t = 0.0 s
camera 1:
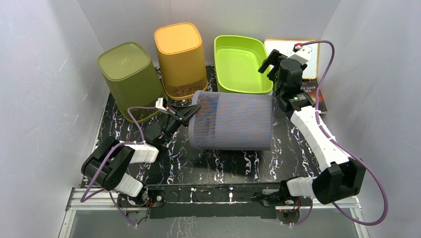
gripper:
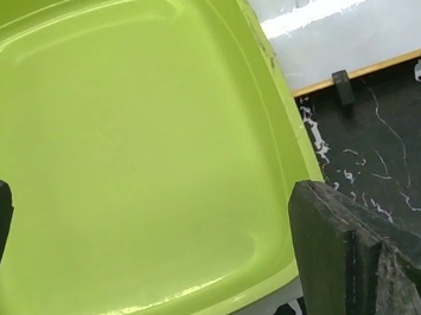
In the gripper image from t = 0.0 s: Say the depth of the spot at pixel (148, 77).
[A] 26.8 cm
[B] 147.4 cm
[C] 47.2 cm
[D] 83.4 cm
[C]
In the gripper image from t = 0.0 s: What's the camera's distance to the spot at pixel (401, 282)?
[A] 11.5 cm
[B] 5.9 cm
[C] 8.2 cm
[C]
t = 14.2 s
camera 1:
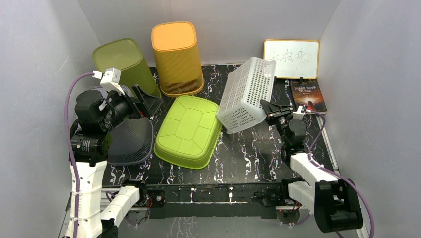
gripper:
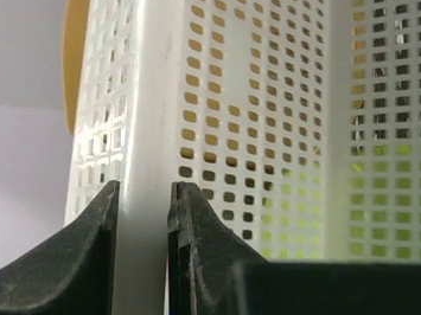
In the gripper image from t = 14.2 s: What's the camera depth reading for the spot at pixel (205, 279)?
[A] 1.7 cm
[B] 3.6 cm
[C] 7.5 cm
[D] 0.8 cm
[C]
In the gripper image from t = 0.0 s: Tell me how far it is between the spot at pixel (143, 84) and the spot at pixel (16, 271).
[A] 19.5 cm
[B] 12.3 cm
[A]
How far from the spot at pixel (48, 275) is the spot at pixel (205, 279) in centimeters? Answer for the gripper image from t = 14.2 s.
2.4 cm.
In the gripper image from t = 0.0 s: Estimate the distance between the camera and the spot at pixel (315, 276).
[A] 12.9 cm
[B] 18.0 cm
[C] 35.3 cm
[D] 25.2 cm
[A]
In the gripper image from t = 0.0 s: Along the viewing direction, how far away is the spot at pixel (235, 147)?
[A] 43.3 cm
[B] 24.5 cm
[A]
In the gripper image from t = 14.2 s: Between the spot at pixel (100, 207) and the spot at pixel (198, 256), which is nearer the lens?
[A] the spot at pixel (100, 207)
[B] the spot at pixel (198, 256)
[B]
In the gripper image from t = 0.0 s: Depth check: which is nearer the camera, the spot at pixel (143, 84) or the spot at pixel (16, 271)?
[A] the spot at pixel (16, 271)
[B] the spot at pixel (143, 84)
[A]
